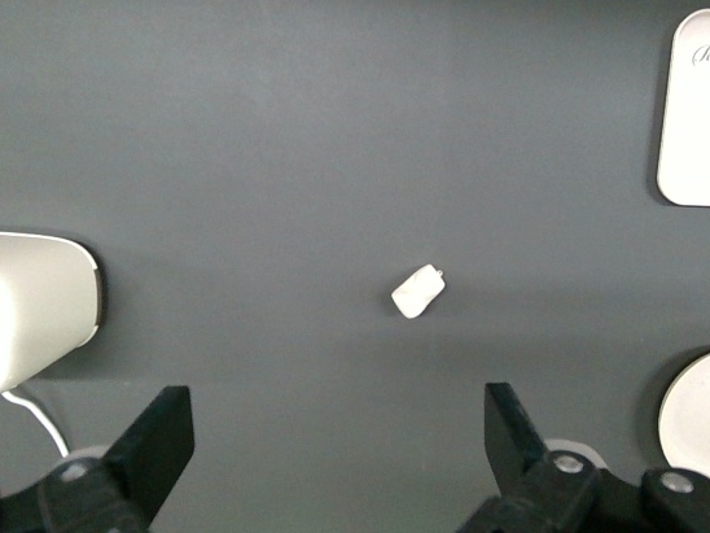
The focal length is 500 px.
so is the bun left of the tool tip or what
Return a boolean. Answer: False
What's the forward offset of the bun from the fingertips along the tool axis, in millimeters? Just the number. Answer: 416
